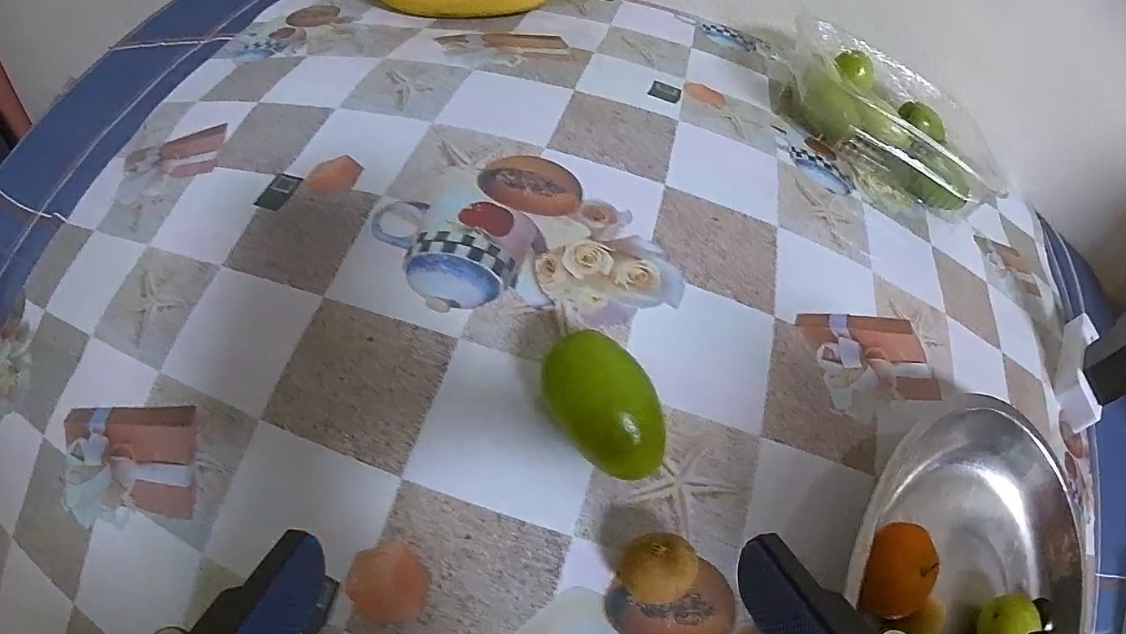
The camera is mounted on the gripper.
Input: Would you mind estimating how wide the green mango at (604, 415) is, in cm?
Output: 3.5 cm
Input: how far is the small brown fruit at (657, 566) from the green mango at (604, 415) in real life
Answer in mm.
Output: 53 mm
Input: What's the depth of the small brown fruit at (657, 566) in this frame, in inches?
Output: 6.0 in
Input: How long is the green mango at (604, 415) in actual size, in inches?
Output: 2.2 in
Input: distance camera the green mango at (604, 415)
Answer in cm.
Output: 16.4 cm
